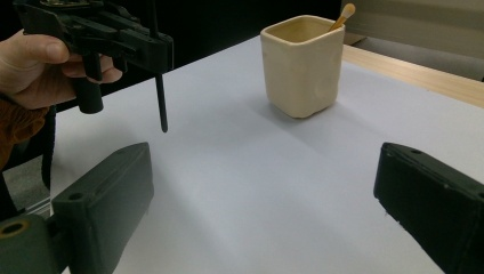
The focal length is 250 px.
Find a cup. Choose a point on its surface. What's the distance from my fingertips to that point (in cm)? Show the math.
Where the fingertips would meet: at (261, 151), depth ≈ 11.2 cm
Cup: at (301, 48), depth ≈ 27.1 cm
Ahead = object depth - fingertip depth = 27.1 - 11.2 = 15.9 cm
Right of the fingertips ≈ 5.7 cm
Down from the fingertips ≈ -10.3 cm
Total distance = √(ahead² + right² + down²) = √(15.9² + 5.7² + (-10.3)²) = 19.8 cm
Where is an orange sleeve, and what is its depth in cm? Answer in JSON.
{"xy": [22, 122], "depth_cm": 28.2}
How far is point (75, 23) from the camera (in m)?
0.188
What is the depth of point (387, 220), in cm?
21.9
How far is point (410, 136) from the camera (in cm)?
28.9
